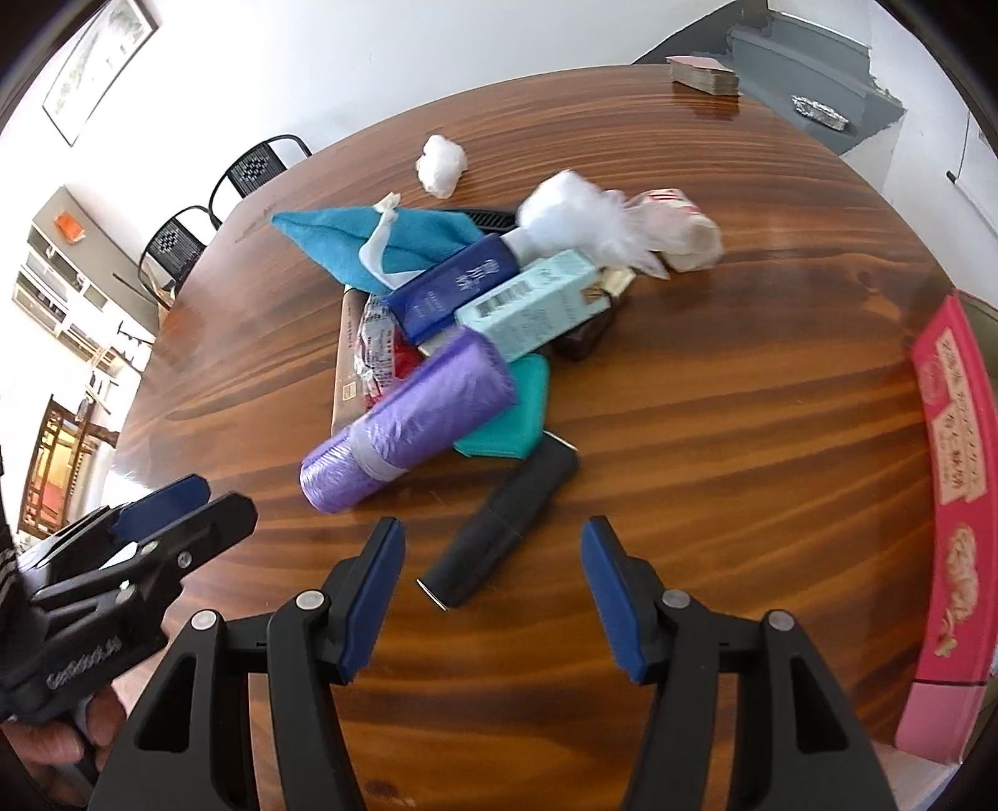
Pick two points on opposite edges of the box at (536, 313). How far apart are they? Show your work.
Physical size: about 3.2 cm
Edge pixels: (516, 276), (551, 339)
Apparent size = sqrt((551 - 516)^2 + (339 - 276)^2) = 72 px
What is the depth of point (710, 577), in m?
0.127
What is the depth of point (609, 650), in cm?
12.7
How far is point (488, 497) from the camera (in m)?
0.169
